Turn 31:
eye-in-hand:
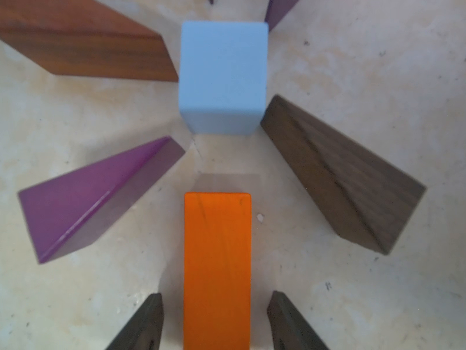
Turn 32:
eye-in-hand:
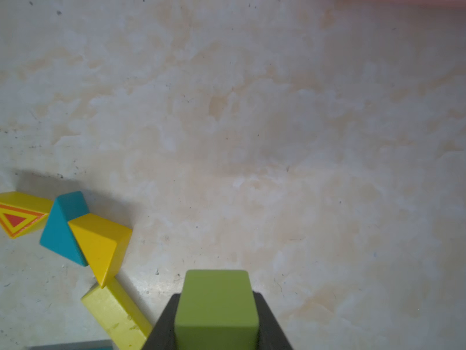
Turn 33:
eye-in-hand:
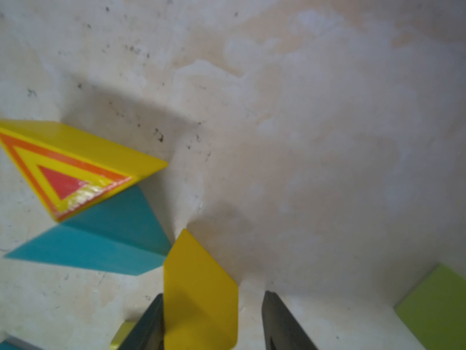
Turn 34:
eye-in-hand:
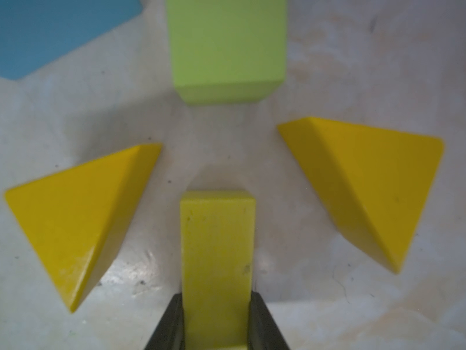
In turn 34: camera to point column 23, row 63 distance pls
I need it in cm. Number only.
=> 6.2
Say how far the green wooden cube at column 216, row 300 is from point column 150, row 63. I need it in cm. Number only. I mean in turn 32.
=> 18.0
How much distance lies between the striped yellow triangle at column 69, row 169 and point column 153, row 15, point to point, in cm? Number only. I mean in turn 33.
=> 6.3
